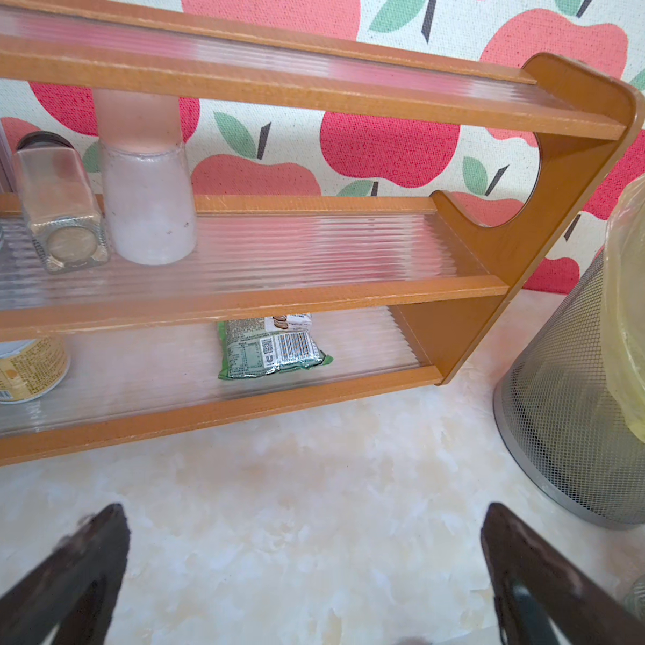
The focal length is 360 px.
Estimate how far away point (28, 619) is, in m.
0.061
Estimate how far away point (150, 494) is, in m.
0.309
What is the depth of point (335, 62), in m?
0.212
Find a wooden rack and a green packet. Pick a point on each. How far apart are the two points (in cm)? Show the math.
Wooden rack: at (440, 272), depth: about 33.6 cm
Green packet: at (268, 345), depth: about 38.5 cm
Gap in the image plane: about 17.9 cm
Depth gap = 38.5 - 33.6 = 4.9 cm
Distance = sqrt(gap in the image plane^2 + depth gap^2) = sqrt(17.9^2 + 4.9^2) = 18.6 cm
